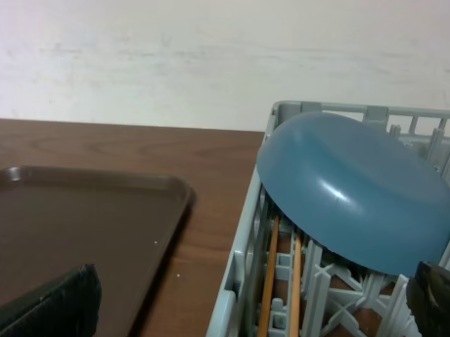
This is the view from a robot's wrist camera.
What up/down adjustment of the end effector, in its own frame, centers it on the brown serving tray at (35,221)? down by 5.3 inches
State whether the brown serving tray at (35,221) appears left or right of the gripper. left
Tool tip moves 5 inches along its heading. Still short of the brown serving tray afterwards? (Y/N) Y
